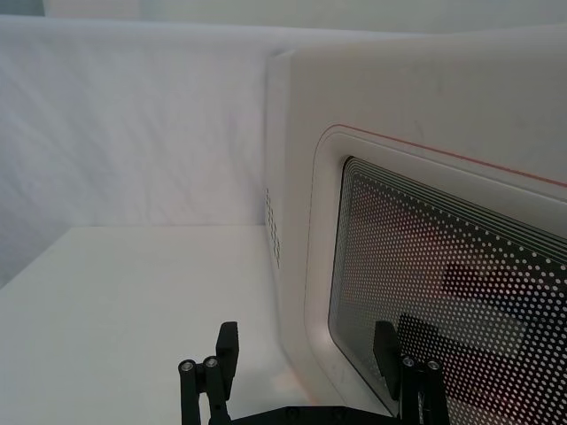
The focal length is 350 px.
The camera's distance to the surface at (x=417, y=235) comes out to 154 mm.
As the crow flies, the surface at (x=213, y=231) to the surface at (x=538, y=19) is 697 mm.
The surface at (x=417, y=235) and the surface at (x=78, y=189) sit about 529 mm from each other.
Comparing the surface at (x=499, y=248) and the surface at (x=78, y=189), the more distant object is the surface at (x=78, y=189).
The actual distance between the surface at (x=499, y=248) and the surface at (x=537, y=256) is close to 13 mm.
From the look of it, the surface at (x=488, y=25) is 627 mm from the camera.
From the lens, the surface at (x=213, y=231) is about 554 mm away.
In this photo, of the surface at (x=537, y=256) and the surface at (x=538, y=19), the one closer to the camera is the surface at (x=537, y=256).
